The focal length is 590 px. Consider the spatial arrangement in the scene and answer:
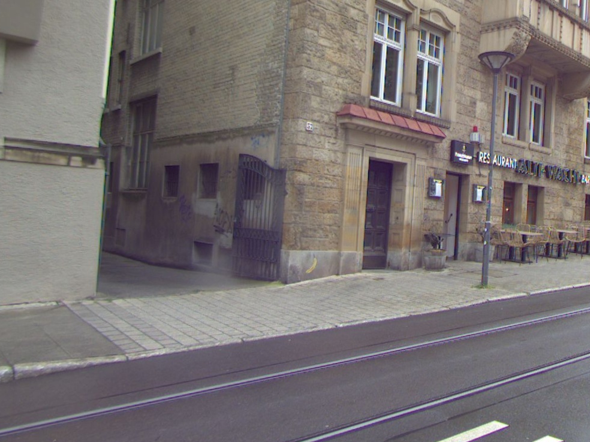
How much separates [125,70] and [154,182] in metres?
4.46

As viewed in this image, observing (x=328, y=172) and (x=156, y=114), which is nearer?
(x=328, y=172)

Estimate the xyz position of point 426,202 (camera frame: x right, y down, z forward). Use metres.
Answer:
(3.00, -0.41, 13.23)

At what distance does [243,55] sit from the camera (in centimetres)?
1242

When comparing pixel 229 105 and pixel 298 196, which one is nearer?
pixel 298 196

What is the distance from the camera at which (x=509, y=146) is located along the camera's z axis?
1541cm

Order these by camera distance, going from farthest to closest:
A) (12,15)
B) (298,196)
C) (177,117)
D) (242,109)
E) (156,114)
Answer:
(156,114)
(177,117)
(242,109)
(298,196)
(12,15)

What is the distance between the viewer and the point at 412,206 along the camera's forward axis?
506 inches

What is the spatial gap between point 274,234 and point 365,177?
3.51 m

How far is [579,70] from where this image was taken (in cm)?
1654

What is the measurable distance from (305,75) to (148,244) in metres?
7.07

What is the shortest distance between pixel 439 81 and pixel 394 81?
5.17ft

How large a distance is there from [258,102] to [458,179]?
18.2ft

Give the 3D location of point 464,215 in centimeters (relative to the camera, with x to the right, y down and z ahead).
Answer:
(420, -11, 1428)

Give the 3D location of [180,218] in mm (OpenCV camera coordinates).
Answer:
(-2603, -58, 14333)

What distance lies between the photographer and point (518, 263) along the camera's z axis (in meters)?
13.3

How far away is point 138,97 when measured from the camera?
17.9 metres

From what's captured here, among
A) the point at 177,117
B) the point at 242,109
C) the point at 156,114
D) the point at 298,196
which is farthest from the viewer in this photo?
the point at 156,114

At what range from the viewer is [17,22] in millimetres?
8118

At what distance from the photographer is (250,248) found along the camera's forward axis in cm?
1153

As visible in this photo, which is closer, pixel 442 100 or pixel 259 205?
pixel 259 205

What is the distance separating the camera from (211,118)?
13.5 meters

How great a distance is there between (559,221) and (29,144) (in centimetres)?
1359
